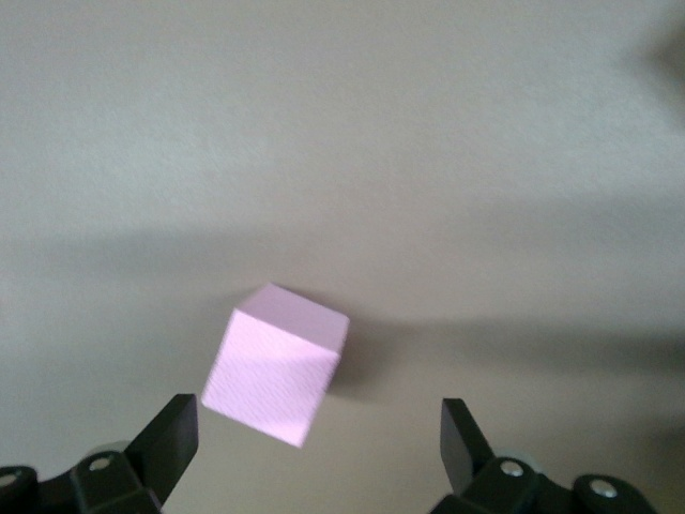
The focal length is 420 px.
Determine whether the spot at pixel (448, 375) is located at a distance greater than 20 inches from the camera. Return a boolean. false
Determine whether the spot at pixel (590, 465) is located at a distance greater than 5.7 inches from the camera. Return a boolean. true
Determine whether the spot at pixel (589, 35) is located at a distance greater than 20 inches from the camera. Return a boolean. false
